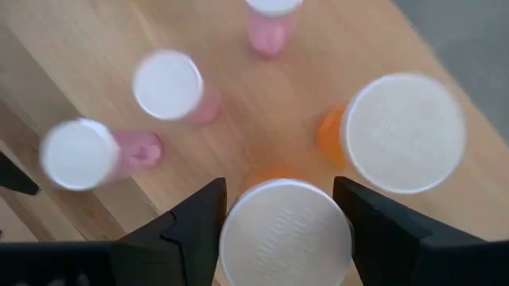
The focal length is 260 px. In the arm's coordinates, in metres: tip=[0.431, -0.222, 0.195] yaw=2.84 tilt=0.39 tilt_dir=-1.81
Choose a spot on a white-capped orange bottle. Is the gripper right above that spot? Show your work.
White-capped orange bottle: at (285, 233)
Where the gripper would land: (284, 187)
Gap right in the picture ≈ -0.002 m
Gap up in the picture ≈ -0.010 m
Picture right, in the arm's axes = (cos(yaw), sin(yaw)) = (cos(2.84), sin(2.84)) = (-0.955, 0.297)
Picture up, in the arm's axes = (-sin(yaw), cos(yaw)) = (-0.297, -0.955)
Move = gap right × picture right + gap up × picture up = -0.002 × (-0.955, 0.297) + (-0.010) × (-0.297, -0.955) = (0.005, 0.009) m
Goal = tip + move = (0.431, -0.222) + (0.005, 0.009) = (0.436, -0.213) m
Distance to move = √(0.005² + 0.009²) = 0.010 m
Lined up (within 0.02 m)? 0.010 < 0.02, so yes
